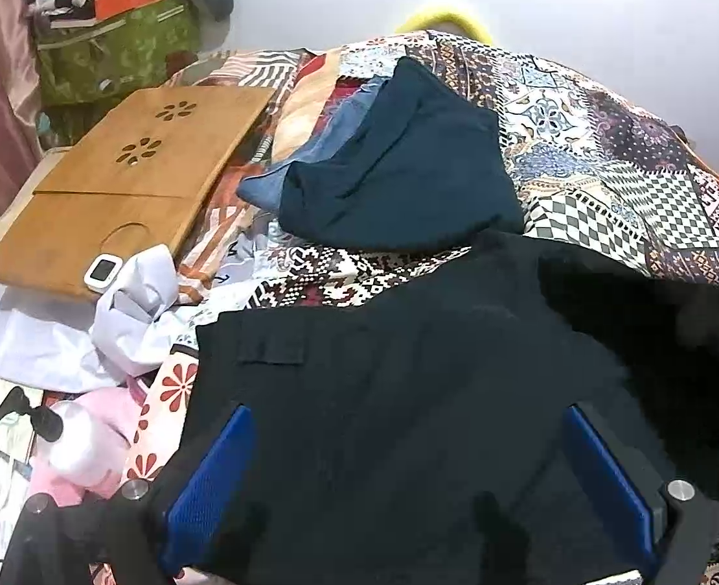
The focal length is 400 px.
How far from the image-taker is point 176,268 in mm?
442

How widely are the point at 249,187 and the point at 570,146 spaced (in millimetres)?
519

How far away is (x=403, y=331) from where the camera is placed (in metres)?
0.255

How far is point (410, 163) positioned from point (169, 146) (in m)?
0.373

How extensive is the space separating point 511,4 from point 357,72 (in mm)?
1026

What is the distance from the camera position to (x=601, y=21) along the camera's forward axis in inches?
41.93

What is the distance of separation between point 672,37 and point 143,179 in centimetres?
187.4

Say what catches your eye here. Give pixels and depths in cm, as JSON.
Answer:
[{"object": "patchwork bedspread", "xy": [633, 165], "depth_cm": 55.0}, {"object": "green bag", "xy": [115, 48], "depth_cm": 95.2}, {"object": "folded dark teal garment", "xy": [407, 171], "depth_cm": 44.5}, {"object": "wooden lap tray", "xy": [122, 191], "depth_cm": 46.8}]

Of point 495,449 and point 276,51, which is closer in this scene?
point 495,449

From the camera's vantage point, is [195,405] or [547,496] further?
[195,405]

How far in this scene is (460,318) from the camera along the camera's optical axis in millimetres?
245

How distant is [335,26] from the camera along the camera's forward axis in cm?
128.9

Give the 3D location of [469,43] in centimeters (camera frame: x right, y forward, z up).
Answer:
(21.1, 68.1, 51.3)

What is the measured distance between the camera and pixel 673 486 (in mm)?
56

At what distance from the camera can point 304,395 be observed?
0.237m

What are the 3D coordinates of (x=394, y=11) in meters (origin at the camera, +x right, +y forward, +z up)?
(0.096, 1.220, 1.046)

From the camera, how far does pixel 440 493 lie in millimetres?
168

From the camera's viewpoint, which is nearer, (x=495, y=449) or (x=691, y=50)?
(x=495, y=449)
